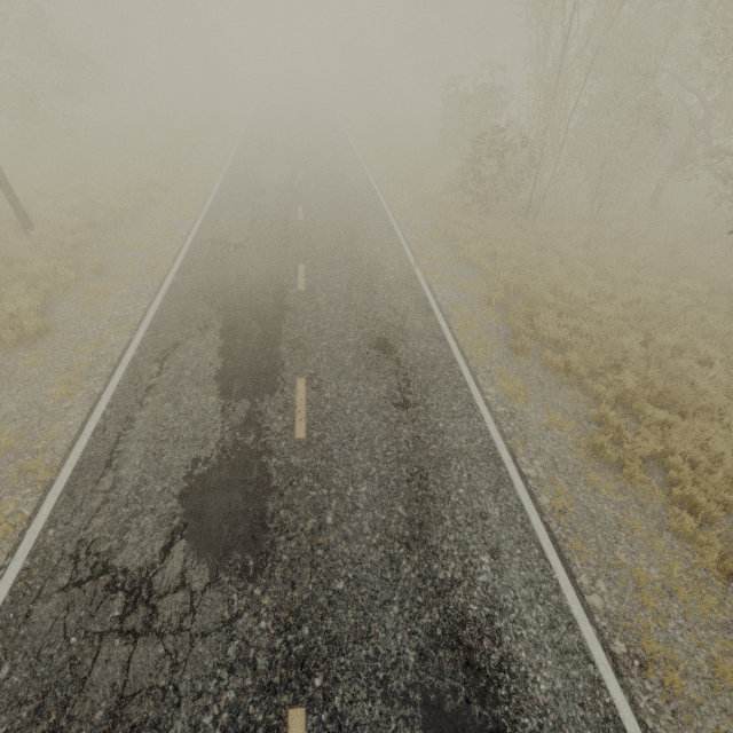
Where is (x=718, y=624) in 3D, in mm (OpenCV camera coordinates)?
(4778, 3504, 4973)

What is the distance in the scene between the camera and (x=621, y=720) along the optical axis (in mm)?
4055

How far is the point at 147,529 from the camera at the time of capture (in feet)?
16.8

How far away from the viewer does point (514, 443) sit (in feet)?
22.9

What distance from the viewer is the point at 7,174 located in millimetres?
15477

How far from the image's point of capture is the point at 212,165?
1877 cm

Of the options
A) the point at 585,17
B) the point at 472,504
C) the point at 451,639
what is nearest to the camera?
the point at 451,639

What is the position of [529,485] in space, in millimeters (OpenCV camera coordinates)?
(2813, 2043, 6316)

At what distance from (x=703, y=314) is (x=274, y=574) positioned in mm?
13432

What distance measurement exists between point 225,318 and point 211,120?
81.9 ft

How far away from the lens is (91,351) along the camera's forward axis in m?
8.04

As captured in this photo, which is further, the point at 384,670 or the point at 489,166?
the point at 489,166

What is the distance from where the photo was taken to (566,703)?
13.4 feet

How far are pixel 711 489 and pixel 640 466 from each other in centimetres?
97

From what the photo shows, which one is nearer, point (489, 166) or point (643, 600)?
point (643, 600)

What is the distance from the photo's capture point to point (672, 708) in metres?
4.28

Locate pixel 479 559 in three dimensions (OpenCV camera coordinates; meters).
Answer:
(1.59, 2.72, 5.16)

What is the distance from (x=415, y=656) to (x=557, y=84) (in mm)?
15885

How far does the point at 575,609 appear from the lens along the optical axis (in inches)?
191

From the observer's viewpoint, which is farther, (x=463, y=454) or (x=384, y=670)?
(x=463, y=454)

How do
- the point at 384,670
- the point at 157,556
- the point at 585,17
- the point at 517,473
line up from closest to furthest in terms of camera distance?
the point at 384,670
the point at 157,556
the point at 517,473
the point at 585,17
